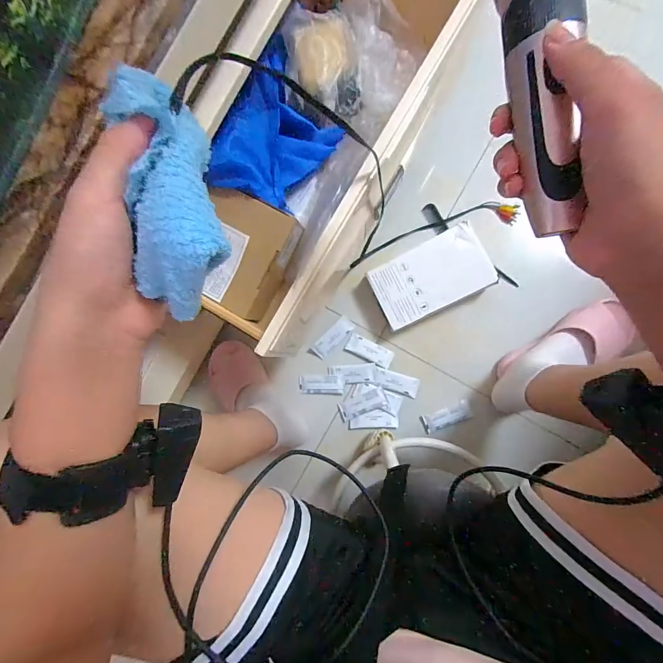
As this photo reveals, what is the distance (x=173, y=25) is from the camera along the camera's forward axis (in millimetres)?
309

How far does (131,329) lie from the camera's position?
0.646 ft

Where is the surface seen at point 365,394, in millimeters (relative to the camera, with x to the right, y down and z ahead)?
(65, 121, 651)

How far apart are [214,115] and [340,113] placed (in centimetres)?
19.0

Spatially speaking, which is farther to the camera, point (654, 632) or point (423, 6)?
point (423, 6)

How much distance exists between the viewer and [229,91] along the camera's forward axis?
0.402 m

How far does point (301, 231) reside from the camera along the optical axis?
0.476 meters

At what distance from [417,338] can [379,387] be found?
0.395 ft

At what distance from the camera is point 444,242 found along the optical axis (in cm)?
62.0

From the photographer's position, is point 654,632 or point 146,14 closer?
point 654,632

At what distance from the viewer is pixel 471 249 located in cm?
61.2

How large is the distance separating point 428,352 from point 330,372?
194 millimetres

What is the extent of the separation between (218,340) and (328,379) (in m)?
0.229

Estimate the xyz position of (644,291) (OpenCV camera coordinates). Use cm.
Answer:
(16.3, -2.1, 17.7)

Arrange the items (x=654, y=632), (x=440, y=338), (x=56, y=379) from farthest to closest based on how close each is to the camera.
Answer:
(x=440, y=338)
(x=654, y=632)
(x=56, y=379)

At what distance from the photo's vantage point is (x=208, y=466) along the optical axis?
417mm

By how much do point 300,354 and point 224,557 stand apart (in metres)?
0.351

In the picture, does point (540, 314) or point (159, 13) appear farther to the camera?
point (540, 314)

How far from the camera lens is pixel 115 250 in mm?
174

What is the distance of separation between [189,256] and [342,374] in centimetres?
53.2

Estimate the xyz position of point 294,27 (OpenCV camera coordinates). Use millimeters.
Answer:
(-50, -405, 452)

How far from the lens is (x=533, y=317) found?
589mm

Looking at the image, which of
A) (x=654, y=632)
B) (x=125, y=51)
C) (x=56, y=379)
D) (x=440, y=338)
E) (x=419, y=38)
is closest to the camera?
(x=56, y=379)
